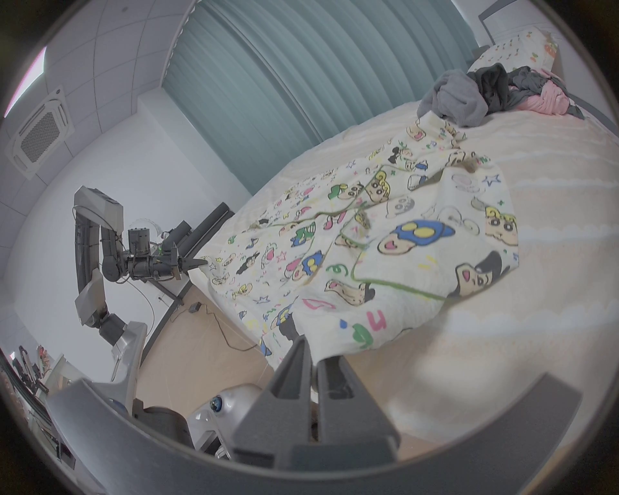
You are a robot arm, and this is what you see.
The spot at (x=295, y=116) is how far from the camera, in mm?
1432 mm
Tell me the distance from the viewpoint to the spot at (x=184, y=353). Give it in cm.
104.5 cm
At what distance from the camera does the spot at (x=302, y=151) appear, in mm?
1728 mm
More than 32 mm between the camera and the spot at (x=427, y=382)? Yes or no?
yes
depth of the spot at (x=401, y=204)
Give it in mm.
201 mm
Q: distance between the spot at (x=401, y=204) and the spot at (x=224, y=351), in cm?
111.9 cm
